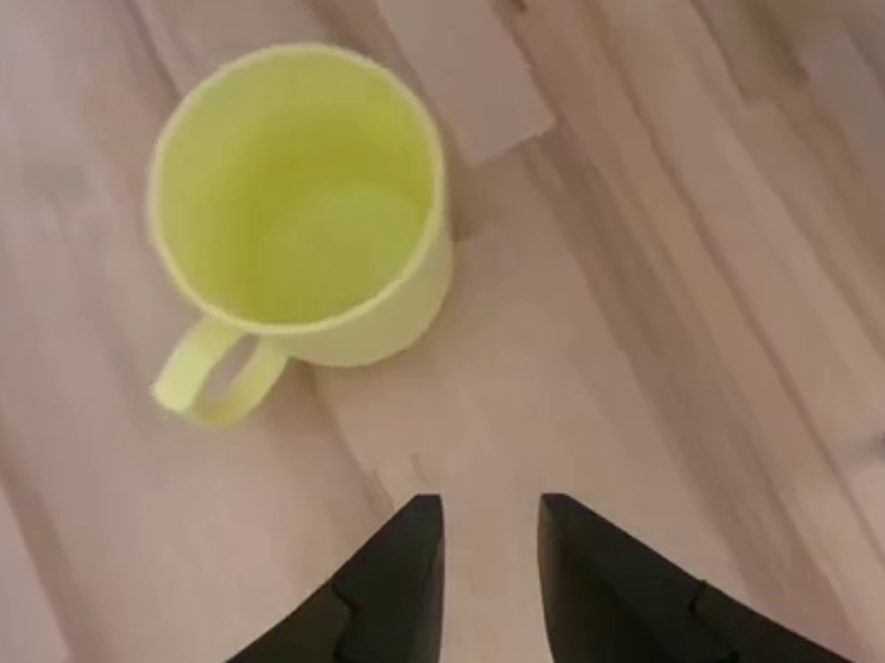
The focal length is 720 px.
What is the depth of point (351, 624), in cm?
6.6
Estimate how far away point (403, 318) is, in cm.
24.1
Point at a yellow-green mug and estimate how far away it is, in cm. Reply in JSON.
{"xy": [298, 186], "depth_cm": 28.3}
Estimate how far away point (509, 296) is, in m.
0.29
